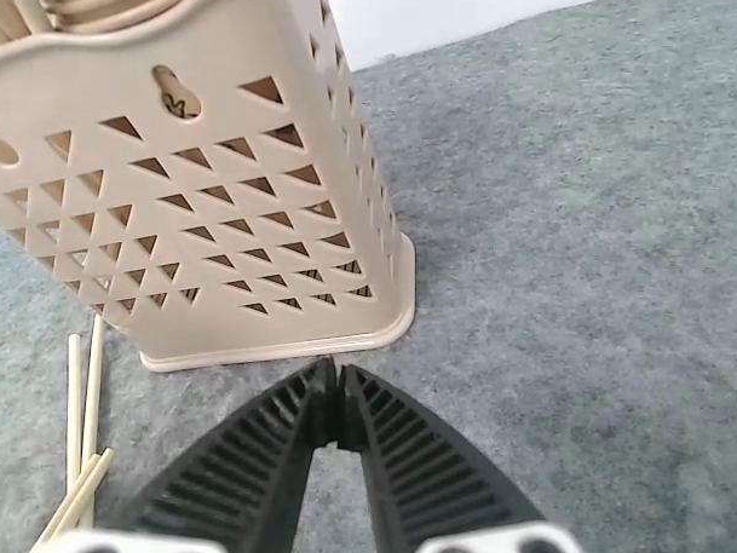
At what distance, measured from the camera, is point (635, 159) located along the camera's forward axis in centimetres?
26.8

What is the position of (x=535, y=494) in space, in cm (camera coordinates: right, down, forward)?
(5.7, 7.4, 18.6)

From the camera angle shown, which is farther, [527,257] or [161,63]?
[527,257]

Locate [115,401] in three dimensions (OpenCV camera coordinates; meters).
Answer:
(-0.121, 0.060, 0.264)

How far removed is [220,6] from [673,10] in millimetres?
317

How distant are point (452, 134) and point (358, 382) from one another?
0.23 m

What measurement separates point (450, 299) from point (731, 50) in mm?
219

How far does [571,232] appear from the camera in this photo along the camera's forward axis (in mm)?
250

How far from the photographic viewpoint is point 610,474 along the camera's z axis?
18.3 cm

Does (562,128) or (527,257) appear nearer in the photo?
(527,257)

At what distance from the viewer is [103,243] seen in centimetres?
20.8

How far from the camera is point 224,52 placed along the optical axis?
14.9cm

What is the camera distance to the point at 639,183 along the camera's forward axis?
0.26 meters

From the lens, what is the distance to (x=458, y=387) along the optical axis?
0.715ft

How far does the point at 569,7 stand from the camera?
0.38 m

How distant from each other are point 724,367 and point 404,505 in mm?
160

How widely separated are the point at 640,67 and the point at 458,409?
233 mm

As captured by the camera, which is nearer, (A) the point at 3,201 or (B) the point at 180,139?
(B) the point at 180,139

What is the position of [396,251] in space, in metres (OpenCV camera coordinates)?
(0.013, -0.012, 0.249)

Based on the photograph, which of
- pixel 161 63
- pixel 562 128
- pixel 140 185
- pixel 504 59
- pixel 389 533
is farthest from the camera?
pixel 504 59

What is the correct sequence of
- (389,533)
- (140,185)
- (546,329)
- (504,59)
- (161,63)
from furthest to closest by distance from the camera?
(504,59) > (546,329) > (140,185) > (161,63) > (389,533)

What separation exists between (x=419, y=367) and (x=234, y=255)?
8.8 centimetres

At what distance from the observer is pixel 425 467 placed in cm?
9.6
